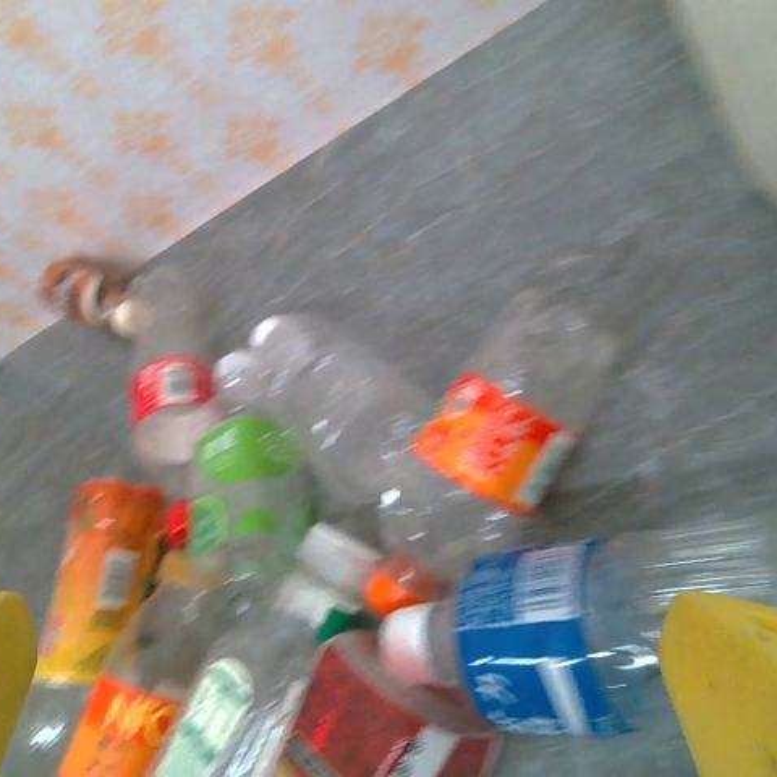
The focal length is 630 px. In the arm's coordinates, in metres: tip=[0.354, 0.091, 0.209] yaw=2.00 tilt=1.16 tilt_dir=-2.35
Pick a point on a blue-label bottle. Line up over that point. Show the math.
Blue-label bottle: pixel (549, 640)
Spot straight below the gripper: (654, 705)
Gap right in the picture ≈ -0.020 m
Gap up in the picture ≈ 0.018 m
Picture right, in the arm's axes = (cos(yaw), sin(yaw)) = (cos(2.00), sin(2.00)) = (-0.416, 0.909)
Picture up, in the arm's axes = (-sin(yaw), cos(yaw)) = (-0.909, -0.416)
Move = gap right * picture right + gap up * picture up = -0.020 * (-0.416, 0.909) + 0.018 * (-0.909, -0.416) = (-0.008, -0.026) m
Goal = tip + move = (0.354, 0.091) + (-0.008, -0.026) = (0.346, 0.065) m
Distance to move = sqrt((-0.008)^2 + (-0.026)^2) = 0.027 m
Lined up before moving (within 0.02 m)? 0.027 >= 0.02, so no
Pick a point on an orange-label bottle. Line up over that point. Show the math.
Orange-label bottle: pixel (499, 437)
Spot straight below the gripper: (654, 705)
Gap right in the picture ≈ -0.032 m
Gap up in the picture ≈ 0.098 m
Picture right, in the arm's axes = (cos(yaw), sin(yaw)) = (cos(2.00), sin(2.00)) = (-0.416, 0.909)
Picture up, in the arm's axes = (-sin(yaw), cos(yaw)) = (-0.909, -0.416)
Move = gap right * picture right + gap up * picture up = -0.032 * (-0.416, 0.909) + 0.098 * (-0.909, -0.416) = (-0.076, -0.070) m
Goal = tip + move = (0.354, 0.091) + (-0.076, -0.070) = (0.278, 0.021) m
Distance to move = sqrt((-0.076)^2 + (-0.070)^2) = 0.103 m
Lined up before moving (within 0.02 m)? 0.103 >= 0.02, so no
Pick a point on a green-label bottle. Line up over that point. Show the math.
Green-label bottle: pixel (245, 462)
Spot straight below the gripper: (654, 705)
Gap right in the picture ≈ -0.177 m
Gap up in the picture ≈ 0.129 m
Picture right, in the arm's axes = (cos(yaw), sin(yaw)) = (cos(2.00), sin(2.00)) = (-0.416, 0.909)
Picture up, in the arm's axes = (-sin(yaw), cos(yaw)) = (-0.909, -0.416)
Move = gap right * picture right + gap up * picture up = -0.177 * (-0.416, 0.909) + 0.129 * (-0.909, -0.416) = (-0.044, -0.215) m
Goal = tip + move = (0.354, 0.091) + (-0.044, -0.215) = (0.310, -0.124) m
Distance to move = sqrt((-0.044)^2 + (-0.215)^2) = 0.219 m
Lined up before moving (within 0.02 m)? 0.219 >= 0.02, so no
